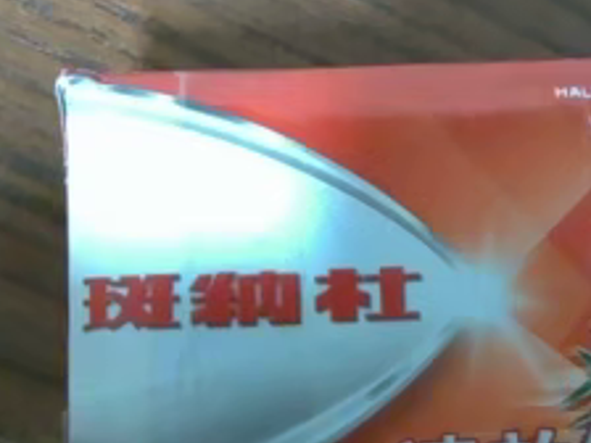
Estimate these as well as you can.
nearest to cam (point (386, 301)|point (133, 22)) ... Point (386, 301)
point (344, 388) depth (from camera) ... 9.4 cm
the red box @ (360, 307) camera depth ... 9.5 cm
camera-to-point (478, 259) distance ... 9.5 cm
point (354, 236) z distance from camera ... 9.5 cm
